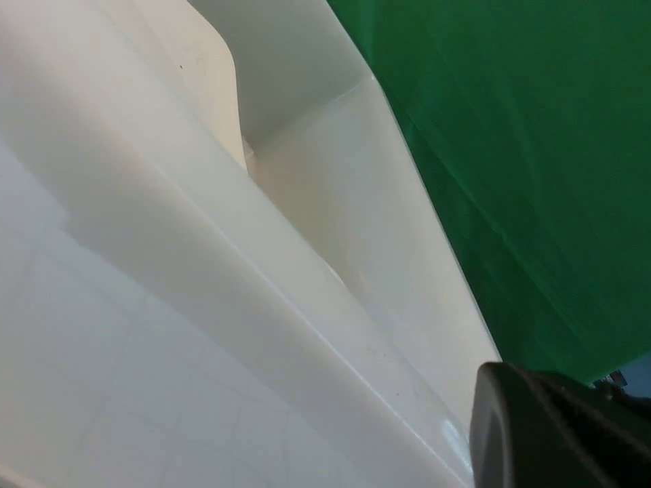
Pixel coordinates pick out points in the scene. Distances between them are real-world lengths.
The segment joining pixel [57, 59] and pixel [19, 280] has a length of 0.201 meters.
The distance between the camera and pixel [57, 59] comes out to 0.078 meters.
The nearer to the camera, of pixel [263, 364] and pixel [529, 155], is pixel [263, 364].
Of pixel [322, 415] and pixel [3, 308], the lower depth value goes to pixel [322, 415].
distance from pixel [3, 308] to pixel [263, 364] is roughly 0.175 meters
